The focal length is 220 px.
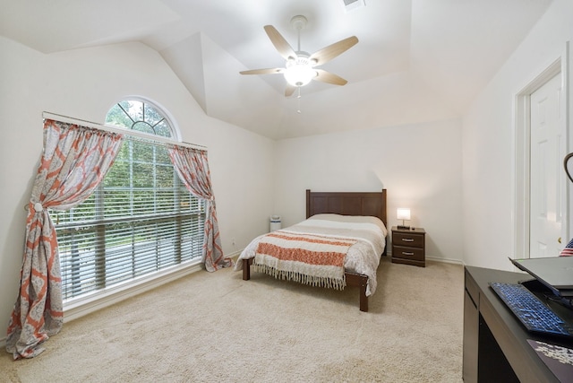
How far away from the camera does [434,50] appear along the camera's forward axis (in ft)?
8.21

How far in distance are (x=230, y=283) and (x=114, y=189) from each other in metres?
1.81

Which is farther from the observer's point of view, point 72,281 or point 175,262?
point 175,262

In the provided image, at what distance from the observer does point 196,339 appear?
6.14ft

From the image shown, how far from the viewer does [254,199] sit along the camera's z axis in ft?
15.6

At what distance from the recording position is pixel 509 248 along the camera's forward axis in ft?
6.66

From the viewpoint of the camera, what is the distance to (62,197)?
202cm

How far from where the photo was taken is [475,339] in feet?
3.87

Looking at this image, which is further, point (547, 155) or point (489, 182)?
point (489, 182)

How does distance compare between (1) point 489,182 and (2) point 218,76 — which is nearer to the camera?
(1) point 489,182

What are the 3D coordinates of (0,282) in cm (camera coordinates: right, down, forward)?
(-235, 74, 178)

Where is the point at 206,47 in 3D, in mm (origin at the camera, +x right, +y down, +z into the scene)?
(-987, -1775, 2674)

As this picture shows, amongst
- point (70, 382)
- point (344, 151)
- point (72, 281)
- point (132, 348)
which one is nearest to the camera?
point (70, 382)

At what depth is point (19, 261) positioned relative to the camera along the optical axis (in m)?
1.88

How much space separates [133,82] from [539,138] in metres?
4.06

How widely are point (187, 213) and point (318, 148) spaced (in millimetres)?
3055

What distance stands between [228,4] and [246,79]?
1296 mm

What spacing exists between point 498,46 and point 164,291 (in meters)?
4.45

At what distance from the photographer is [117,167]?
254 centimetres

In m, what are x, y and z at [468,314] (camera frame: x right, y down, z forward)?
(1.10, 0.74, 1.31)

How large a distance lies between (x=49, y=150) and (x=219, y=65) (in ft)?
6.86

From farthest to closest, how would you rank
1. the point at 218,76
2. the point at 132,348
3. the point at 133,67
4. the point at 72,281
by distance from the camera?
the point at 218,76
the point at 133,67
the point at 72,281
the point at 132,348

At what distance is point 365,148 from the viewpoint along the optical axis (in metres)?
4.46
